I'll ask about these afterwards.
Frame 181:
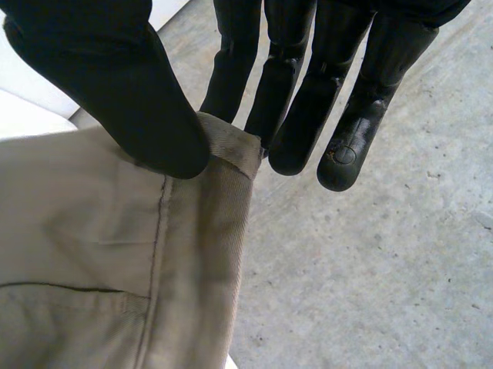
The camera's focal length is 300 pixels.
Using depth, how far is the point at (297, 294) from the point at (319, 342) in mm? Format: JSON {"answer_mm": 102}
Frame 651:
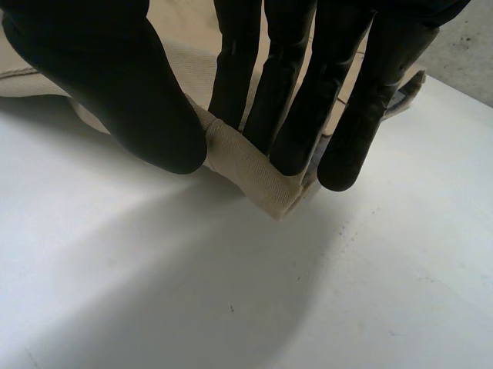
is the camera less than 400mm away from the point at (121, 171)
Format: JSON {"answer": true}
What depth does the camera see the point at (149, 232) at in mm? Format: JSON {"answer_mm": 242}
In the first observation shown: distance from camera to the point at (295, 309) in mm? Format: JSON {"answer_mm": 633}
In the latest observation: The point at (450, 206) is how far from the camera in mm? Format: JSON {"answer_mm": 355}
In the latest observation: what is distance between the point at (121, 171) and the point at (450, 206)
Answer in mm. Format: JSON {"answer_mm": 365}
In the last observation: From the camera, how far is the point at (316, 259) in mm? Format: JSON {"answer_mm": 265}
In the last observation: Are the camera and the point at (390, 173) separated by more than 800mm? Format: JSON {"answer": false}
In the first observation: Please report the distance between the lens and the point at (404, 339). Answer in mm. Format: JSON {"answer_mm": 571}
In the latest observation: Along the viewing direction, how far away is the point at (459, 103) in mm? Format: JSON {"answer_mm": 530}
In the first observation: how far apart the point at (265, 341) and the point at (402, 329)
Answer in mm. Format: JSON {"answer_mm": 270}
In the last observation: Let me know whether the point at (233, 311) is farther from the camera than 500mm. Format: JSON {"answer": false}
